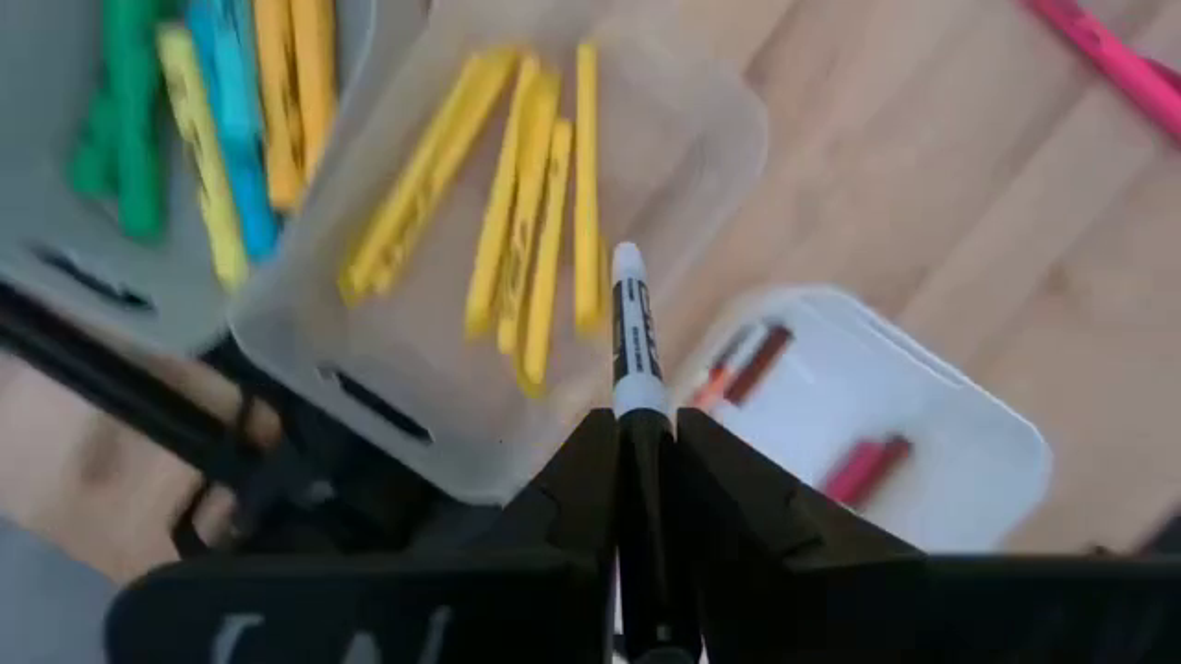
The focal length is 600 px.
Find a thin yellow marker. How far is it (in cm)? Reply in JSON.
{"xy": [543, 100], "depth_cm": 28.7}
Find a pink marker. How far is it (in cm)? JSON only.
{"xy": [1146, 80], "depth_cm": 27.7}
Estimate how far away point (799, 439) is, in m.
0.330
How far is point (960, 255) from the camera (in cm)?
30.5
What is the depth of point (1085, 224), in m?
0.300
